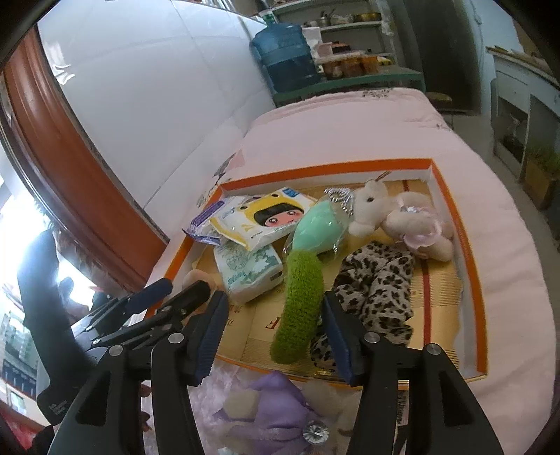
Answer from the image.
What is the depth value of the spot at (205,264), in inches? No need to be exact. 10 in
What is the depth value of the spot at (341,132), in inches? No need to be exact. 15 in
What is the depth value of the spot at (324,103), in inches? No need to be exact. 20 in
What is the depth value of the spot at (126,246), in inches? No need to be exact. 11 in
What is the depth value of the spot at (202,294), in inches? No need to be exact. 7 in
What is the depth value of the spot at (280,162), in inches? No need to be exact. 15 in
